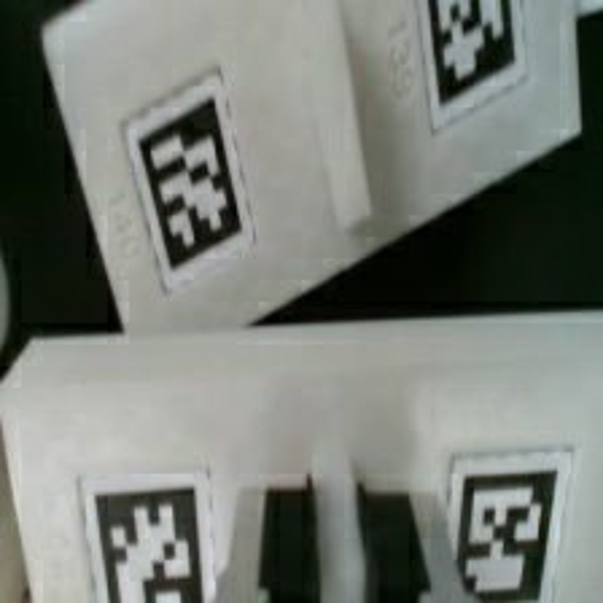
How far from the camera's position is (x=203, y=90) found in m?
0.105

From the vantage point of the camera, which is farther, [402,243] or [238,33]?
[402,243]

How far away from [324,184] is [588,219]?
84mm

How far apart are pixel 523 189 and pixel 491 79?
0.093 ft

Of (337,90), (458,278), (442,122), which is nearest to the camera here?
(337,90)

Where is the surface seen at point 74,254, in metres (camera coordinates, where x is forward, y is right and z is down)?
(0.122, -0.066, -0.007)

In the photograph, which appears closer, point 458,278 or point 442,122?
point 442,122

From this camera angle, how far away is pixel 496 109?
110mm

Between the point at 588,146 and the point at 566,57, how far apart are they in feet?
0.082

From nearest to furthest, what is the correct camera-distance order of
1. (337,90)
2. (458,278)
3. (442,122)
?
1. (337,90)
2. (442,122)
3. (458,278)

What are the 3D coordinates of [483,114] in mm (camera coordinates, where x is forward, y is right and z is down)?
(110, 46, -27)

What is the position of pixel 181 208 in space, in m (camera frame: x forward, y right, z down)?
(0.110, -0.032, -0.013)

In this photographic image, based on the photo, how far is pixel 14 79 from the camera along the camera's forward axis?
0.368 feet

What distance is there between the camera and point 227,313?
0.381 feet

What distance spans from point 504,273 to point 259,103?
0.265 feet

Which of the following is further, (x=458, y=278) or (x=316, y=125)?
(x=458, y=278)

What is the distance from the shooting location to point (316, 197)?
112 millimetres

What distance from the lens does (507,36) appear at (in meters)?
0.108

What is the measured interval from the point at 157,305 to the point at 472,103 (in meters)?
0.088

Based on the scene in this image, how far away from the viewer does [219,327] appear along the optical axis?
117mm

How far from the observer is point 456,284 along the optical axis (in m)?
0.131

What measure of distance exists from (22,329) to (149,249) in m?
0.046

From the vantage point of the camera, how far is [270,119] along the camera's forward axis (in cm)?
10.7
